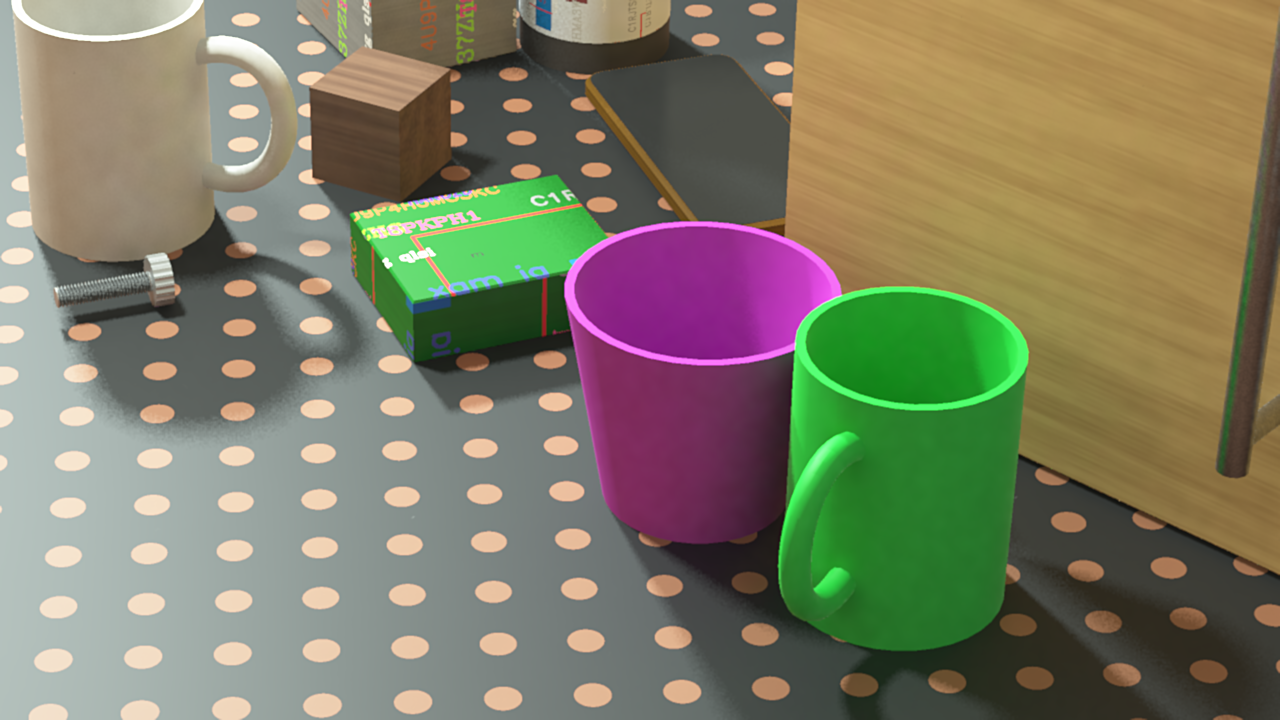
Teleop here, how wide is the cup at pixel x=692, y=415 so I can set the jaws? I need it in centimetres. Round it. Say it as you would aloud. -> seven centimetres
Teleop here, how wide is the mug at pixel x=899, y=472 so I can set the jaws? I need it in centimetres. Round it. Say it as you would aloud. -> seven centimetres
Say the depth of the phone. I need it in centimetres. Round it. Say it as you would aloud. -> one hundred thirty-three centimetres
Range to the mug at pixel x=899, y=472? I need it in centimetres. Round it. Say it as you would aloud. -> one hundred two centimetres
How long is it, the mug at pixel x=899, y=472? I need it in centimetres. Round it. Say it as you would aloud. -> twelve centimetres
